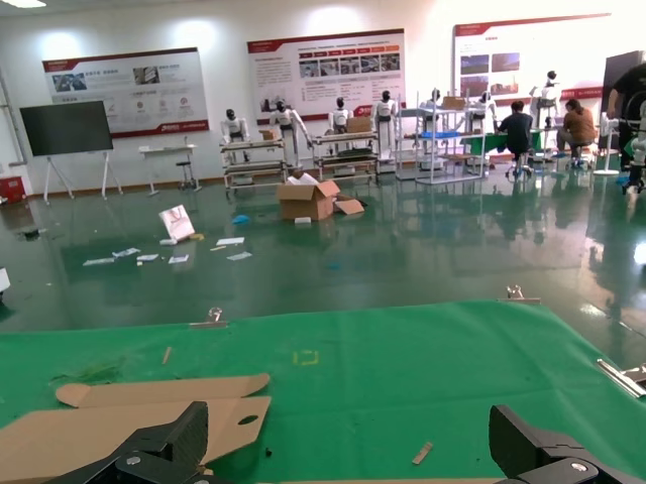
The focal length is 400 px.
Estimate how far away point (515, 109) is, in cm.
598.3
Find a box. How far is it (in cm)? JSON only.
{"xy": [301, 201], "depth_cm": 441.5}
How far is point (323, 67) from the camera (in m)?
6.283
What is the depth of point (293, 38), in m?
6.129
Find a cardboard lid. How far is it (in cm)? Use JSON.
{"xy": [77, 395], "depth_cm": 56.8}
